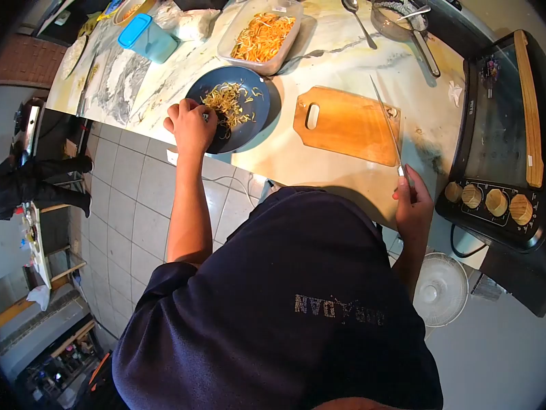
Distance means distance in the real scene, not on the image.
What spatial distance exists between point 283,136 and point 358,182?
7.54 inches

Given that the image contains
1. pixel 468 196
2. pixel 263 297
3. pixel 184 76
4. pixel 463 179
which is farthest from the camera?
pixel 184 76

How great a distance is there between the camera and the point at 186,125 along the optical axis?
1.144 ft

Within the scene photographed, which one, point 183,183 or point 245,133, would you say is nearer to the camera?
point 183,183

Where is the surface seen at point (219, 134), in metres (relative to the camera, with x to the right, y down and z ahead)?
(-0.119, -0.155, 0.435)

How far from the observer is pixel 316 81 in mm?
401

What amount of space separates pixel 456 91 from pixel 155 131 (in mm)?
810

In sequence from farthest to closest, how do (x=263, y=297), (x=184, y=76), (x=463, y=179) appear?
(x=184, y=76), (x=463, y=179), (x=263, y=297)

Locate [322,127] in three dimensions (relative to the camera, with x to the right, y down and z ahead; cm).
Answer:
(10.1, -16.1, 40.6)

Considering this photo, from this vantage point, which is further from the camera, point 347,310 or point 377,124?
point 377,124

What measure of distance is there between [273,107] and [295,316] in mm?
408

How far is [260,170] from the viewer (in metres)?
0.455

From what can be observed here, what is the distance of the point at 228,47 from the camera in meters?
0.388

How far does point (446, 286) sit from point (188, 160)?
1.431 meters

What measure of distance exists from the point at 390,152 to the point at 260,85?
0.309 metres

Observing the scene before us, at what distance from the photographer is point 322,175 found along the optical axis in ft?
1.449

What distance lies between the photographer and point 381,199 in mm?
423

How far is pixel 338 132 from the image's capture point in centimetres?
40.1

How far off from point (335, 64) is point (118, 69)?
692 mm

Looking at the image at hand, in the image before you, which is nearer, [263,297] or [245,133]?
[263,297]

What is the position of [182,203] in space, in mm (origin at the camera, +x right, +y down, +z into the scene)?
(-166, -4, 362)

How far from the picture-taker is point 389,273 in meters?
0.276

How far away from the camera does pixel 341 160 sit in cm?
42.9
